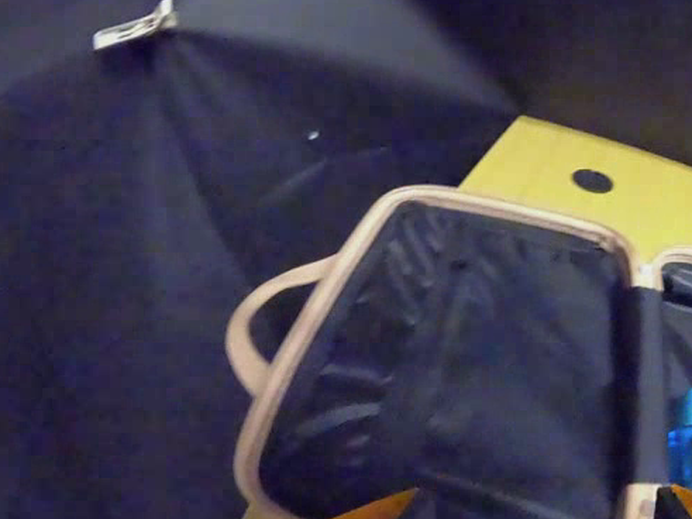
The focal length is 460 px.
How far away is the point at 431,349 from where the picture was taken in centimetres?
28.7

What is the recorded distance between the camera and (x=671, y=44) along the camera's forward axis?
0.356 meters

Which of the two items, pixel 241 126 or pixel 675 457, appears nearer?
pixel 675 457

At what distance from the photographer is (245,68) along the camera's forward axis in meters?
0.491

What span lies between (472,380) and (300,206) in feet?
1.453

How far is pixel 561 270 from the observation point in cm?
31.2

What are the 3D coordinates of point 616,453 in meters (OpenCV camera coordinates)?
(0.142, 0.127, 0.202)

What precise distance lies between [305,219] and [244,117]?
0.197 metres

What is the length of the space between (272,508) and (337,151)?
50.8 centimetres

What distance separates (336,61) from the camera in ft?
1.717

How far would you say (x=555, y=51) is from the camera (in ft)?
1.510

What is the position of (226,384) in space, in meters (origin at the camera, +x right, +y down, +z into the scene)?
(-0.193, 0.193, 0.644)

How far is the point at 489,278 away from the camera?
319mm

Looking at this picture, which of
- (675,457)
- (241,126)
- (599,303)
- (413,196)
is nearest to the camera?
(675,457)

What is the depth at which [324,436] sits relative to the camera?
0.258 metres

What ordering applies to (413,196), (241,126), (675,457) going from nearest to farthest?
(675,457)
(413,196)
(241,126)

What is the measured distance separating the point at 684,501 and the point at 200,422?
67.7 centimetres

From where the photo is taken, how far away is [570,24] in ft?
1.362

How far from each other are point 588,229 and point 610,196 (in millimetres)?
181

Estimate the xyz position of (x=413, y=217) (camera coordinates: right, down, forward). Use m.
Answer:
(0.055, -0.039, 0.376)

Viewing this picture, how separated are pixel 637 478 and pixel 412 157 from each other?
0.579 meters

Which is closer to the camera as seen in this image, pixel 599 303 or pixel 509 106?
pixel 599 303

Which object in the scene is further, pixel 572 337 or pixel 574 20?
pixel 574 20
